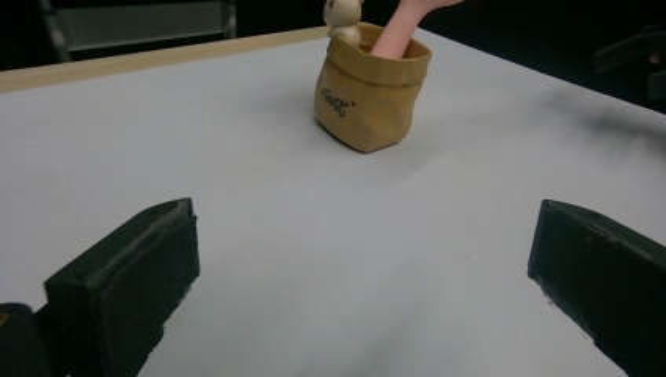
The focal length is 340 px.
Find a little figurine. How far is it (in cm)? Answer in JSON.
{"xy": [341, 19], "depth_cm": 24.2}
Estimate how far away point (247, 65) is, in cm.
37.7
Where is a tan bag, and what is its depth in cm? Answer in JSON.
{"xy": [368, 85], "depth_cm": 23.9}
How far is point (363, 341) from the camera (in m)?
0.158
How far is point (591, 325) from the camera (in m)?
0.071
